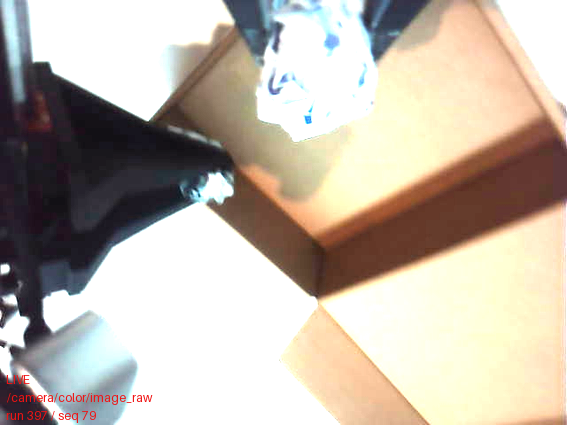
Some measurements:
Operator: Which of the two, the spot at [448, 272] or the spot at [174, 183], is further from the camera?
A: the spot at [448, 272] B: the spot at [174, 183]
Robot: A
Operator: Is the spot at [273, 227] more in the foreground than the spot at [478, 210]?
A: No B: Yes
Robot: A
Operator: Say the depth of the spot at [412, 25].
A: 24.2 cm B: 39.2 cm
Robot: A
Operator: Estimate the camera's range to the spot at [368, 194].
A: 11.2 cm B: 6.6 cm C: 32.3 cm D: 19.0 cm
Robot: C
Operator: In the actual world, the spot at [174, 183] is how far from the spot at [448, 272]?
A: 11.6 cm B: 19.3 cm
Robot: B
